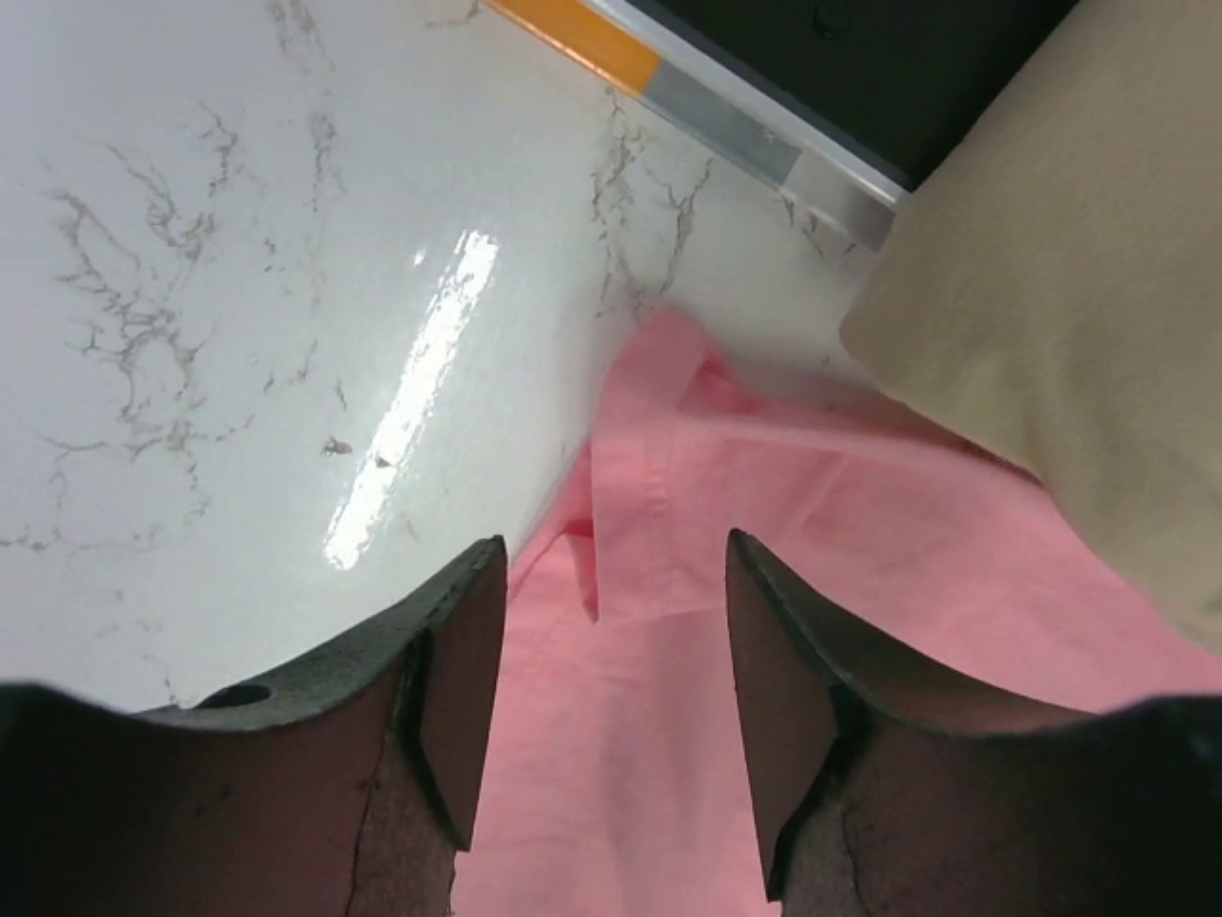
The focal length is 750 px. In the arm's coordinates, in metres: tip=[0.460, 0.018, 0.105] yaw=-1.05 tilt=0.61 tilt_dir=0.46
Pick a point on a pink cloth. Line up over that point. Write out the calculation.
Pink cloth: pixel (617, 801)
Going straight down, the gripper lands at: (606, 464)
Offset right in the picture ≈ 0.003 m
Offset up in the picture ≈ -0.136 m
Picture right, in the arm's axes = (cos(yaw), sin(yaw)) = (cos(-1.05), sin(-1.05)) = (0.498, -0.867)
Picture up, in the arm's axes = (-sin(yaw), cos(yaw)) = (0.867, 0.498)
Move = offset right * picture right + offset up * picture up = 0.003 * (0.498, -0.867) + (-0.136) * (0.867, 0.498) = (-0.116, -0.070) m
Goal = tip + move = (0.460, 0.018) + (-0.116, -0.070) = (0.344, -0.052) m
Distance to move = sqrt((-0.116)^2 + (-0.070)^2) = 0.135 m
Already lined up (within 0.02 m)? 0.135 >= 0.02, so no
